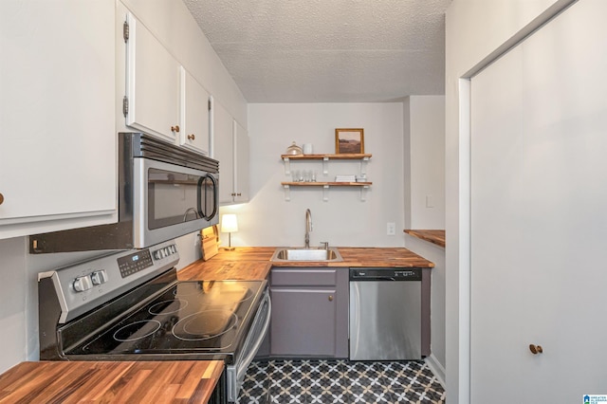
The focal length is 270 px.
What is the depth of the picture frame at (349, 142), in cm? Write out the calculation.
Edge pixels: (335, 141), (364, 141)
Real span ≈ 30.7 cm
Apparent span = 364 - 335 = 29 px
Depth = focal length × real span / apparent span = 270 × 30.7 / 29 = 285.8 cm
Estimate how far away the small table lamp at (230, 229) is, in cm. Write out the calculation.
Edge pixels: (229, 213), (229, 250)
Real span ≈ 36.4 cm
Apparent span = 250 - 213 = 37 px
Depth = focal length × real span / apparent span = 270 × 36.4 / 37 = 265.6 cm
